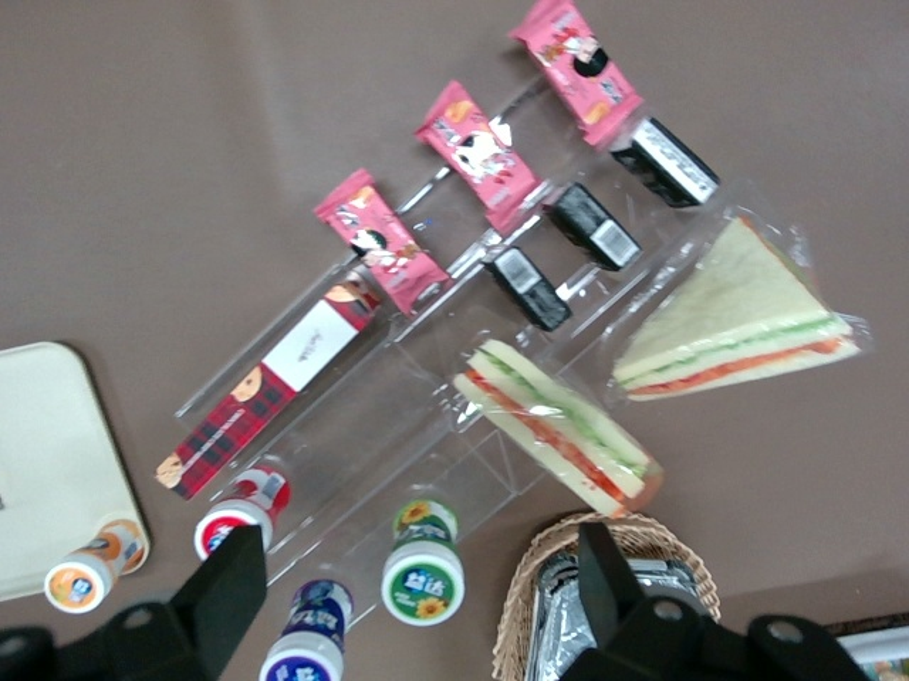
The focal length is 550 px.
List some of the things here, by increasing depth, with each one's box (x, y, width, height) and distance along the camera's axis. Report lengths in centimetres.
wrapped sandwich: [614, 217, 245, 183]; 34.2 cm
wrapped sandwich: [454, 340, 208, 176]; 35.3 cm
small black box: [611, 118, 109, 89]; 39.9 cm
small black box: [545, 183, 96, 88]; 40.2 cm
small black box: [486, 247, 85, 84]; 40.7 cm
pink snack packet: [510, 0, 133, 148]; 44.6 cm
pink snack packet: [416, 81, 124, 155]; 46.1 cm
pink snack packet: [315, 169, 134, 146]; 47.2 cm
silver foil packet: [524, 552, 182, 129]; 53.7 cm
clear plastic tray: [176, 78, 514, 538]; 56.5 cm
white plastic tray: [0, 342, 146, 258]; 58.0 cm
wicker basket: [493, 512, 227, 169]; 58.2 cm

